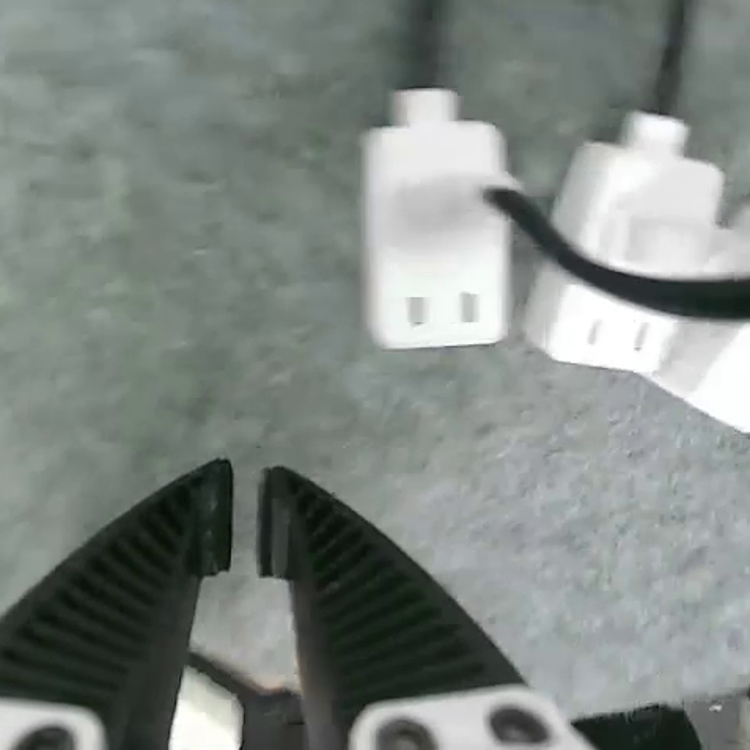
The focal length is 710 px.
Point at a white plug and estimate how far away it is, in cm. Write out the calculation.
Pixel: (436, 242)
Edge pixels: (437, 90), (437, 346)
Size in the image = 346 - 90 = 256 px
Actual size ≈ 5.7 cm
Depth = focal length × actual size / size in the image = 710 × 5.7 / 256 = 15.8 cm
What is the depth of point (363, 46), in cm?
16.1
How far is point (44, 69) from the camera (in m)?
0.163
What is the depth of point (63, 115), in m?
0.167
